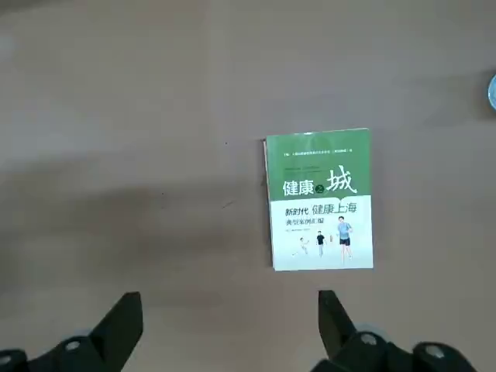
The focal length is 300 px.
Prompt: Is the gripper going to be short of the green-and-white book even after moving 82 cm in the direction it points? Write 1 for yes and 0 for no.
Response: 0

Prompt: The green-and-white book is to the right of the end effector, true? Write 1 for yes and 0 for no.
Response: 1

